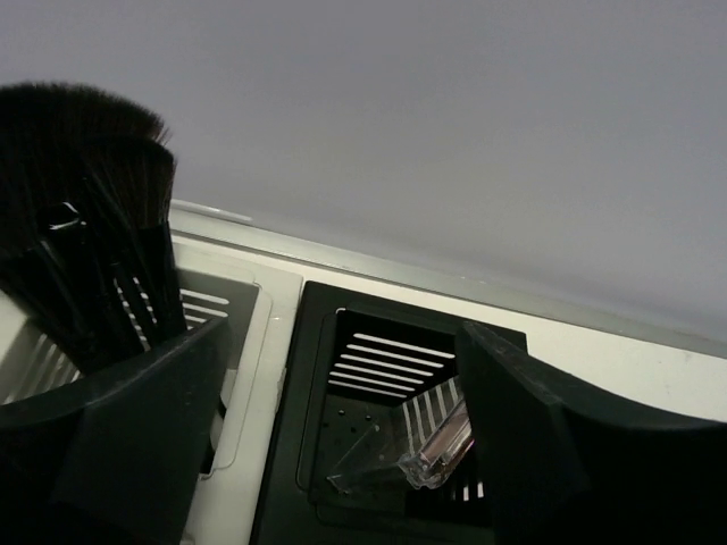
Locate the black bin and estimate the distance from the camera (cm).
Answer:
(341, 329), 19.9 cm

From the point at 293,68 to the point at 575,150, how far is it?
0.180 metres

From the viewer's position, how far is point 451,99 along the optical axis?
0.257 metres

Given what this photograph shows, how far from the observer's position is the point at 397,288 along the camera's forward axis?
1.193 ft

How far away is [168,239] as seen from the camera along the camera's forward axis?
0.553 ft

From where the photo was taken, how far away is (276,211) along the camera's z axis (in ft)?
1.162

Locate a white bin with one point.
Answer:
(244,307)

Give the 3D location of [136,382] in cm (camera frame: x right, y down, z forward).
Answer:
(-4.6, 2.1, 9.1)

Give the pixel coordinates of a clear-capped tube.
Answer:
[414, 460]

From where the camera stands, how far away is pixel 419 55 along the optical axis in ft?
0.776

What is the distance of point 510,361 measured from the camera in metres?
0.104

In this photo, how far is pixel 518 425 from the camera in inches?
3.77

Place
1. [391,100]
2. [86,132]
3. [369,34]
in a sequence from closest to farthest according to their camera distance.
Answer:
[86,132] → [369,34] → [391,100]

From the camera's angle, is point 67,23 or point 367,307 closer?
point 367,307

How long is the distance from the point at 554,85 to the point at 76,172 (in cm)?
23.5

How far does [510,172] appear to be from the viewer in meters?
0.299

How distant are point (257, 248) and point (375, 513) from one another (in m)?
0.247

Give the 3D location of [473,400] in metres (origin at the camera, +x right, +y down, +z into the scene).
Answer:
(0.034, 0.037, 0.134)

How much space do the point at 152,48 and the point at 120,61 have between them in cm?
2.4

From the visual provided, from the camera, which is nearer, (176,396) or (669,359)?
(176,396)
